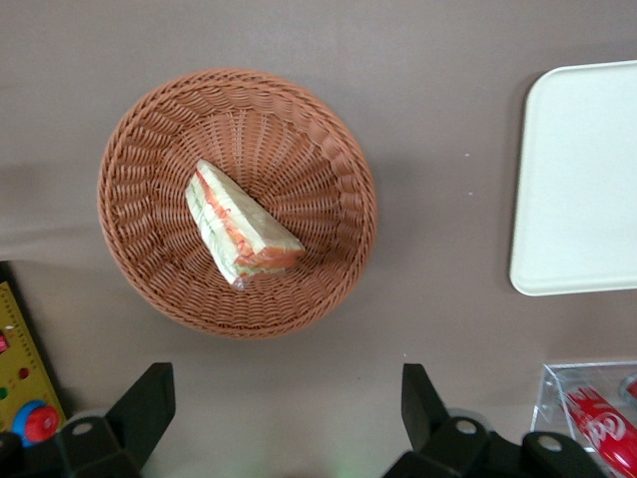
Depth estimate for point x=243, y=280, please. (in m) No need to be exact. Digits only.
0.35
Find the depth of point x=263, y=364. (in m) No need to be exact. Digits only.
0.54
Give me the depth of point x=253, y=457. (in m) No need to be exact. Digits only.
0.60
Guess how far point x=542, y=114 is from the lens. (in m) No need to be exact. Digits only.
0.42
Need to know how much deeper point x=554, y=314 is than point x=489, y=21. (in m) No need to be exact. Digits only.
0.11
